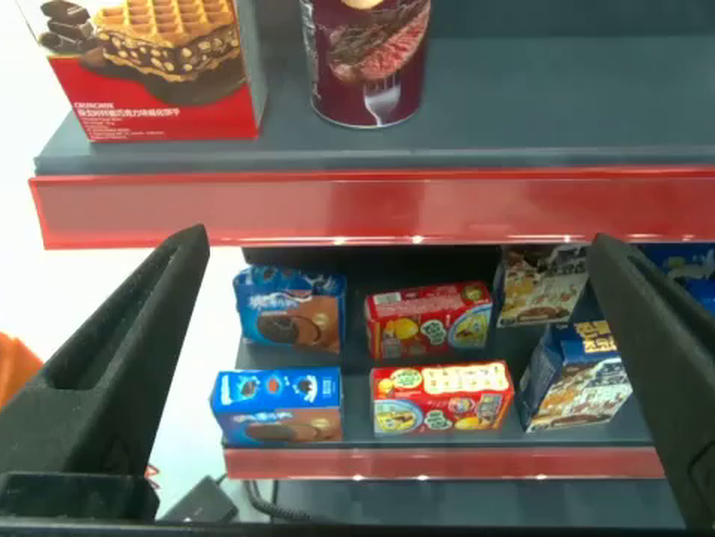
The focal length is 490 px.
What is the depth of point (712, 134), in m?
0.26
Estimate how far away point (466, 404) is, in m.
0.51
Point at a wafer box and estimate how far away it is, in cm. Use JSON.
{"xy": [152, 58], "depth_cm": 23.1}
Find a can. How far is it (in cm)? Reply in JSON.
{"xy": [364, 35], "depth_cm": 22.9}
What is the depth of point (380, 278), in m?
0.60
